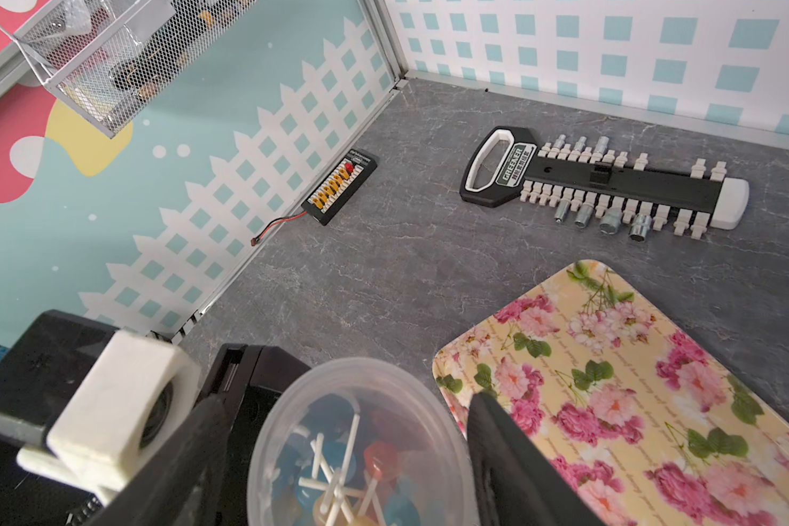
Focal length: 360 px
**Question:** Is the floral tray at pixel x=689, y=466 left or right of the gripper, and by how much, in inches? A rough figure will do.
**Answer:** right: 11

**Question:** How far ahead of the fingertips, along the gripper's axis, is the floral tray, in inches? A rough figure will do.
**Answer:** 5

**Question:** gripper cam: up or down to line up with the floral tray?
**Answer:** down

